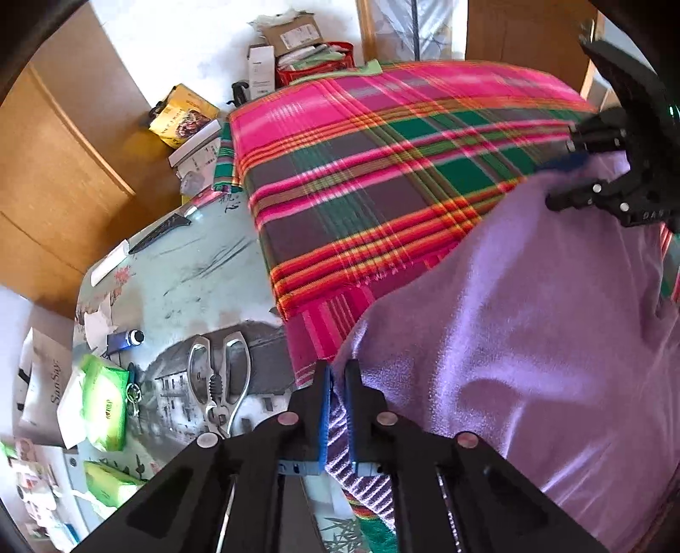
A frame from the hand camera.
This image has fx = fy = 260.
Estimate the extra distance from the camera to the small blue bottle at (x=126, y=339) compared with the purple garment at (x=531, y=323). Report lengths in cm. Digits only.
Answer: 17.8
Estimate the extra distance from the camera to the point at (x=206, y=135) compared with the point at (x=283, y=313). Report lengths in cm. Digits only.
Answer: 60.9
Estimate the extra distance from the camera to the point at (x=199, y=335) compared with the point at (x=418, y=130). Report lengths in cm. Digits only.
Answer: 9.4
